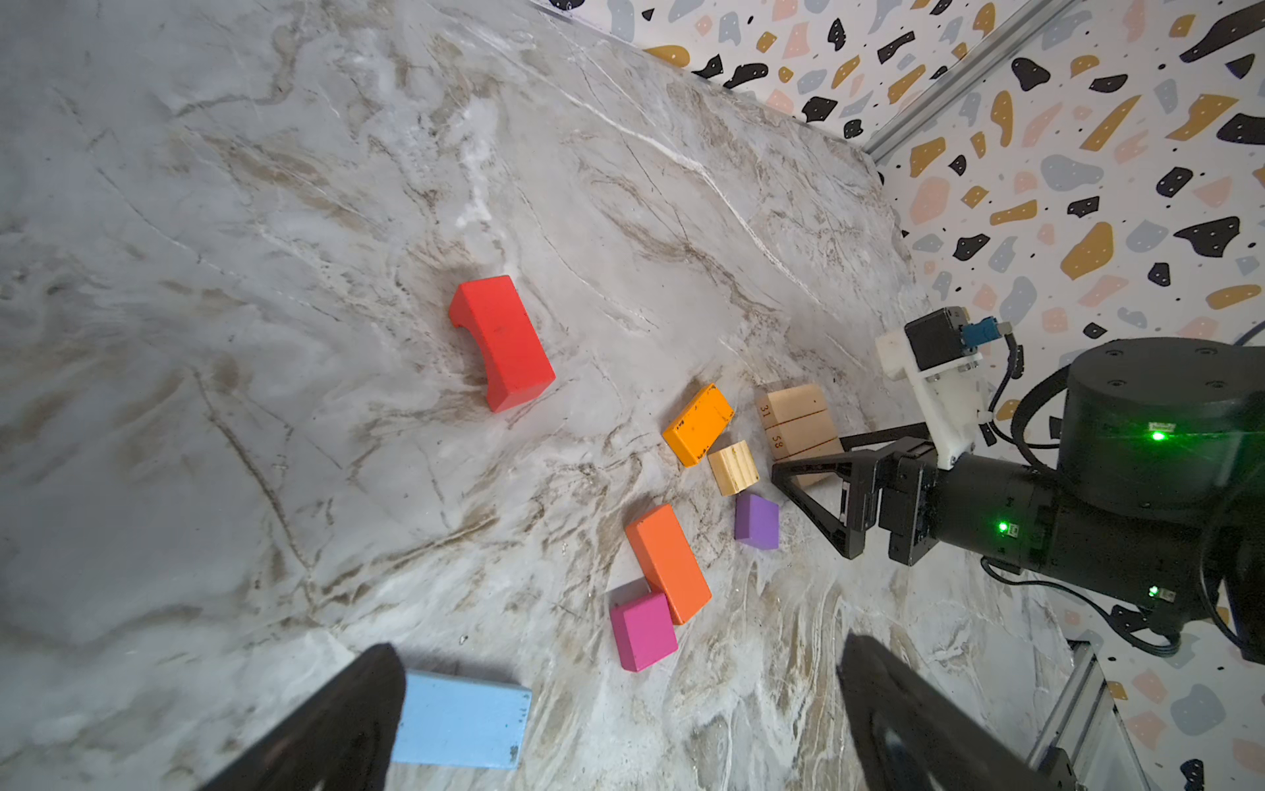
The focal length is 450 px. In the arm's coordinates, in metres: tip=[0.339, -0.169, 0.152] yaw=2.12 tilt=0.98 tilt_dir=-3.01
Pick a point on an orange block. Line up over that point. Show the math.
Orange block: pixel (656, 536)
Spot straight below the gripper: (461, 642)
Error right in the image ≈ 0.103 m
Error up in the image ≈ 0.051 m
Image right, in the arm's axes = (cos(yaw), sin(yaw)) = (cos(2.12), sin(2.12)) = (-0.522, 0.853)
Image up, in the arm's axes = (-sin(yaw), cos(yaw)) = (-0.853, -0.522)
Move = error right × image right + error up × image up = 0.103 × (-0.522, 0.853) + 0.051 × (-0.853, -0.522) = (-0.097, 0.061) m
Goal = tip + move = (0.339, -0.169) + (-0.097, 0.061) = (0.242, -0.108) m
Length of the move = √((-0.097)² + 0.061²) = 0.115 m
Lined up before the move (within 0.02 m)? 0.115 ≥ 0.02, so no
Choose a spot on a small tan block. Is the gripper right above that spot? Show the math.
Small tan block: pixel (731, 463)
Spot straight below the gripper: (461, 642)
Error right in the image ≈ 0.169 m
Error up in the image ≈ 0.103 m
Image right, in the arm's axes = (cos(yaw), sin(yaw)) = (cos(2.12), sin(2.12)) = (-0.522, 0.853)
Image up, in the arm's axes = (-sin(yaw), cos(yaw)) = (-0.853, -0.522)
Move = error right × image right + error up × image up = 0.169 × (-0.522, 0.853) + 0.103 × (-0.853, -0.522) = (-0.176, 0.090) m
Goal = tip + move = (0.339, -0.169) + (-0.176, 0.090) = (0.163, -0.079) m
Length of the move = √((-0.176)² + 0.090²) = 0.198 m
Lined up (within 0.02 m)? 0.198 ≥ 0.02, so no
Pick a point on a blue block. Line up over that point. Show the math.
Blue block: pixel (463, 718)
Spot straight below the gripper: (461, 642)
Error right in the image ≈ 0.001 m
Error up in the image ≈ -0.027 m
Image right, in the arm's axes = (cos(yaw), sin(yaw)) = (cos(2.12), sin(2.12)) = (-0.522, 0.853)
Image up, in the arm's axes = (-sin(yaw), cos(yaw)) = (-0.853, -0.522)
Move = error right × image right + error up × image up = 0.001 × (-0.522, 0.853) + (-0.027) × (-0.853, -0.522) = (0.023, 0.015) m
Goal = tip + move = (0.339, -0.169) + (0.023, 0.015) = (0.362, -0.154) m
Length of the move = √(0.023² + 0.015²) = 0.027 m
Lined up before the move (within 0.02 m)? 0.027 ≥ 0.02, so no
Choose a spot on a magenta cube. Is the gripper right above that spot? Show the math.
Magenta cube: pixel (639, 619)
Spot straight below the gripper: (461, 642)
Error right in the image ≈ 0.090 m
Error up in the image ≈ 0.008 m
Image right, in the arm's axes = (cos(yaw), sin(yaw)) = (cos(2.12), sin(2.12)) = (-0.522, 0.853)
Image up, in the arm's axes = (-sin(yaw), cos(yaw)) = (-0.853, -0.522)
Move = error right × image right + error up × image up = 0.090 × (-0.522, 0.853) + 0.008 × (-0.853, -0.522) = (-0.054, 0.073) m
Goal = tip + move = (0.339, -0.169) + (-0.054, 0.073) = (0.285, -0.096) m
Length of the move = √((-0.054)² + 0.073²) = 0.091 m
Lined up (within 0.02 m)? 0.091 ≥ 0.02, so no
